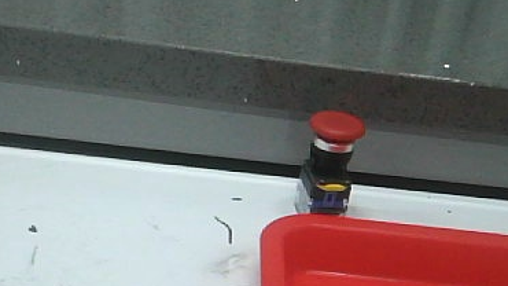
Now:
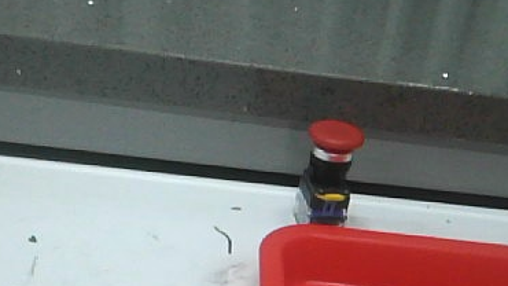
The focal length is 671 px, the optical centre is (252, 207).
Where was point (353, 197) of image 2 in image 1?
[354, 187]
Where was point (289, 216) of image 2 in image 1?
[289, 206]
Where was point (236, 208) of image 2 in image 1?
[237, 198]
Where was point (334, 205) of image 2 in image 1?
[335, 195]
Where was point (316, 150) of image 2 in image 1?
[317, 141]
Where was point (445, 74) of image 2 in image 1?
[447, 65]
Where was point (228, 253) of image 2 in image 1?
[229, 243]
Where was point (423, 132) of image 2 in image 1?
[424, 123]
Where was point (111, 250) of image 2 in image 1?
[112, 240]
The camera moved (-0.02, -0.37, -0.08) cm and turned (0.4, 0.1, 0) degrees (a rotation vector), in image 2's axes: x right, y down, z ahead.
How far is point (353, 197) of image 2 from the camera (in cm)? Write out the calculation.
Match in image 1: (354, 187)
Lens distortion: small
Without the rotation = (354, 187) rotated by (-0.4, -0.1, 0) degrees = (353, 192)
Disparity in y = 192 - 197 = -5 px, too small to triangulate
Depth ≈ 55.1 cm
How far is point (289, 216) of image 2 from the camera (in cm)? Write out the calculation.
Match in image 1: (289, 206)
Lens distortion: small
Without the rotation = (289, 206) rotated by (-0.4, -0.1, 0) degrees = (288, 211)
Disparity in y = 211 - 216 = -5 px, too small to triangulate
Depth ≈ 50.8 cm
